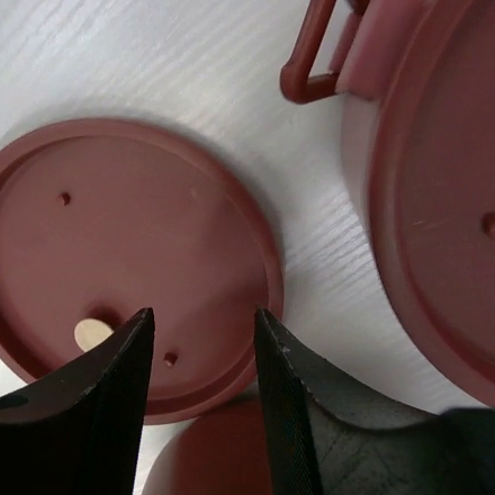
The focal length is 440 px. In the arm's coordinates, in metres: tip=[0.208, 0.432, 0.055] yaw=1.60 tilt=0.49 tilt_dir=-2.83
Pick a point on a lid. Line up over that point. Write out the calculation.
Lid: pixel (96, 219)
Spot straight below the gripper: (215, 260)
Error right in the image ≈ -0.053 m
Error up in the image ≈ 0.015 m
Image right, in the arm's axes = (cos(yaw), sin(yaw)) = (cos(1.60), sin(1.60)) = (-0.029, 1.000)
Image up, in the arm's axes = (-sin(yaw), cos(yaw)) = (-1.000, -0.029)
Move = error right × image right + error up × image up = -0.053 × (-0.029, 1.000) + 0.015 × (-1.000, -0.029) = (-0.013, -0.053) m
Goal = tip + move = (0.208, 0.432) + (-0.013, -0.053) = (0.195, 0.379) m
Distance to move = √((-0.013)² + (-0.053)²) = 0.055 m
Lined up before moving (within 0.02 m)? 0.055 ≥ 0.02, so no
